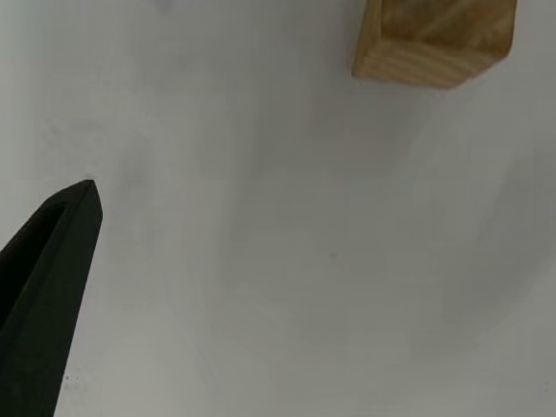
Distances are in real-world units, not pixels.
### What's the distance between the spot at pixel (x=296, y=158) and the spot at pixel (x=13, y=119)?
around 2.9 inches

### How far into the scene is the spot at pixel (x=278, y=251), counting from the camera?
around 7.6 inches

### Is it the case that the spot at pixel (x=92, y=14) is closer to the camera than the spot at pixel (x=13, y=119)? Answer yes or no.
yes

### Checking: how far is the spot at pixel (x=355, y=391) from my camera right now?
around 9.8 inches

